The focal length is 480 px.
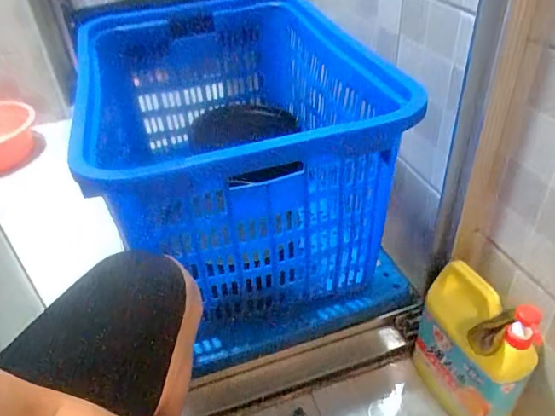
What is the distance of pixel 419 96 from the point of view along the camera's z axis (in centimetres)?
63.8

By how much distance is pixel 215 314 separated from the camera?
2.469 feet

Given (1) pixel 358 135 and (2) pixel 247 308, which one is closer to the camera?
(1) pixel 358 135

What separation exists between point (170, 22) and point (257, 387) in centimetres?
81.5

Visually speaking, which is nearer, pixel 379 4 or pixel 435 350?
pixel 435 350

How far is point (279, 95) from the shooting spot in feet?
3.843

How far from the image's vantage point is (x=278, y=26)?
1.079m

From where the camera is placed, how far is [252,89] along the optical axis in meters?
1.212

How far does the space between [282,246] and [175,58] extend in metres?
0.654

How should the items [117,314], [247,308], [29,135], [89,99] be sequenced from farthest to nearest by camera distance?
[29,135], [89,99], [247,308], [117,314]

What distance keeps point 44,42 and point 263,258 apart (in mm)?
1606

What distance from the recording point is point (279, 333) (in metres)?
0.801

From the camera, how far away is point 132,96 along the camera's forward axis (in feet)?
3.756

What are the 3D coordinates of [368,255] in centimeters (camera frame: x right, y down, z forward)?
(15.0, 7.8, 80.1)

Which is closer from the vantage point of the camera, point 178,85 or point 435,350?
point 435,350

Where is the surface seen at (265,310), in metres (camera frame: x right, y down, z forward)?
(-0.019, 0.166, 0.771)

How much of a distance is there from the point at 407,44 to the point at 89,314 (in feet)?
2.395

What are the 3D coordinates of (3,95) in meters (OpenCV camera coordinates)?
(-0.994, -0.407, 1.731)

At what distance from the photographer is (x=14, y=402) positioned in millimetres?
359

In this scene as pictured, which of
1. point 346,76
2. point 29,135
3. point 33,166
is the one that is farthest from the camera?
point 33,166

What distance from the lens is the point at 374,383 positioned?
0.906 metres

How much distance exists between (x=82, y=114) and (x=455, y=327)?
0.931m

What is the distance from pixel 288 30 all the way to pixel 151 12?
30.9cm
